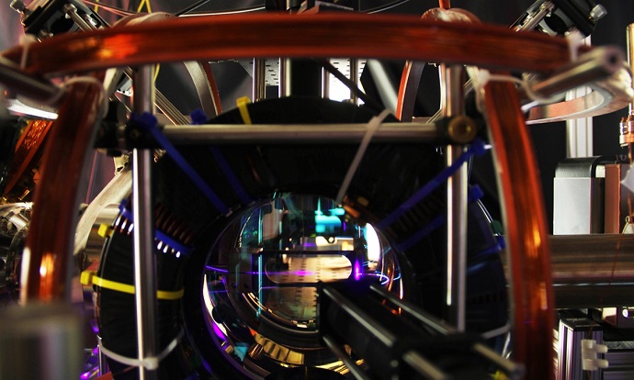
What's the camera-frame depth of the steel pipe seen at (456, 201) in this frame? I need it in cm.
around 46 centimeters

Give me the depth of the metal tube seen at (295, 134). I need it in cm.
around 45 centimeters

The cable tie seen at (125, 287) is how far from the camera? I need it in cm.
around 50 centimeters

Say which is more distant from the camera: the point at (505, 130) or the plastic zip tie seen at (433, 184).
the plastic zip tie seen at (433, 184)

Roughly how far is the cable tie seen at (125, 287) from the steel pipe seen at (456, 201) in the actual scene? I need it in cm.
around 26 centimeters

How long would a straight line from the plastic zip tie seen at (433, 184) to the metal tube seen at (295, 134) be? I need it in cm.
around 11 centimeters

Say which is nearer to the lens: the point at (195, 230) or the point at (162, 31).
the point at (162, 31)

